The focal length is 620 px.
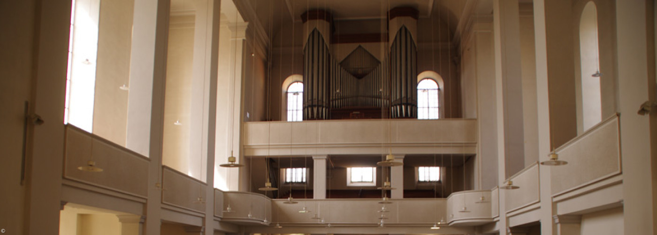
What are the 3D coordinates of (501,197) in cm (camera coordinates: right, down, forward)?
(510, 234, 1827)

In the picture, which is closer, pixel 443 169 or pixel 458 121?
pixel 458 121

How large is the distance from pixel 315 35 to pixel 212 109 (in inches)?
315

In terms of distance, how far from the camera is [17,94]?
31.2ft

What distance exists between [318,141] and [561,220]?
37.6ft

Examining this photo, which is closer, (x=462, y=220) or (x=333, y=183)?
(x=462, y=220)

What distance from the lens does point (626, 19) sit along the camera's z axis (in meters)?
9.91

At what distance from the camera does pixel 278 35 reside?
92.5ft

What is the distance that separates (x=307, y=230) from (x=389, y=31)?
8812 millimetres

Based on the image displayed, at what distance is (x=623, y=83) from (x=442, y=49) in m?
17.4

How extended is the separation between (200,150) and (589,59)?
11.4 metres

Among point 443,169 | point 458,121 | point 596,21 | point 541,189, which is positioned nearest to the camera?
point 541,189

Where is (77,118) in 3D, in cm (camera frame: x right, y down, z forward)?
(-696, 2, 1723)

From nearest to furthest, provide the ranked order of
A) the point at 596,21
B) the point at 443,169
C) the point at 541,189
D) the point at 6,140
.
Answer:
1. the point at 6,140
2. the point at 541,189
3. the point at 596,21
4. the point at 443,169

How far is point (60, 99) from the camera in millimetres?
10688

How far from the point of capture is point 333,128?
23.5 meters

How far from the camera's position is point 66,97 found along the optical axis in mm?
17094

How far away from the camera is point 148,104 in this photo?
578 inches

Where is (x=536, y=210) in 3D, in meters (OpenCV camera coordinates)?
(5.04, 2.25, 15.04)

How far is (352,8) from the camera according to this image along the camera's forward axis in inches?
1054

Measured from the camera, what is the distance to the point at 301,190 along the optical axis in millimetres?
27938

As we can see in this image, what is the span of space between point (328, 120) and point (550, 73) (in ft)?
35.1

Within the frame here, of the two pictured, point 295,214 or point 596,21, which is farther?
point 295,214
